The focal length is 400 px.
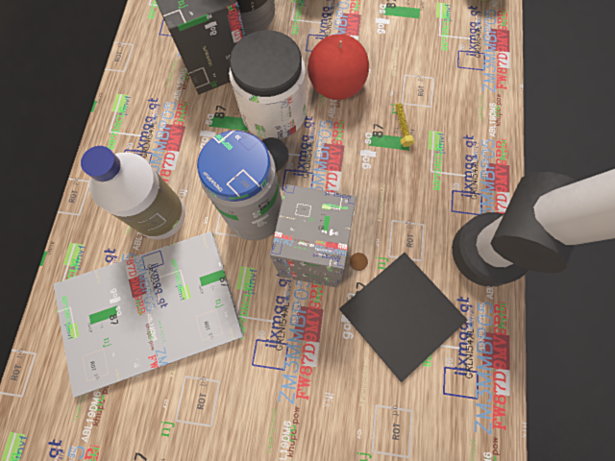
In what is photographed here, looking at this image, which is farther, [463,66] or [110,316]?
[463,66]

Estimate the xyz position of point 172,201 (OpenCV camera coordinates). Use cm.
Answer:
(-15.5, -3.3, 45.8)

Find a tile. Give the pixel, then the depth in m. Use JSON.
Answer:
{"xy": [403, 316], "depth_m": 0.462}

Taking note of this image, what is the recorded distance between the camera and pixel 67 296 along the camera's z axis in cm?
46.8

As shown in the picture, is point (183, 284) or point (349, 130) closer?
point (183, 284)

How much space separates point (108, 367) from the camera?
1.463 feet

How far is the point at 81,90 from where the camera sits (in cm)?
73.8

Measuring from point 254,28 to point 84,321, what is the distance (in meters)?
0.447

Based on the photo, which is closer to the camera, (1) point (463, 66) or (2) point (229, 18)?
(2) point (229, 18)

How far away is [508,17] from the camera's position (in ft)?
1.918

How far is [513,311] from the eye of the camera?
1.533 feet

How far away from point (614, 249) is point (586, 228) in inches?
40.39

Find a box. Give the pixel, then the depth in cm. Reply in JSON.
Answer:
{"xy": [312, 235], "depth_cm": 37.4}

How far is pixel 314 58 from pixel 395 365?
37.9 cm

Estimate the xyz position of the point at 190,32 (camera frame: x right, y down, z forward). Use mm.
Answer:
(-133, -225, 455)

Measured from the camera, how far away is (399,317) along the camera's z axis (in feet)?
1.516

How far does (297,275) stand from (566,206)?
26.0cm

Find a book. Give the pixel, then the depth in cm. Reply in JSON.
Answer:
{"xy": [145, 313], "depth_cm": 46.2}

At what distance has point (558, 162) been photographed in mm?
1177

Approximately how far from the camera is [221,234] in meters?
0.498
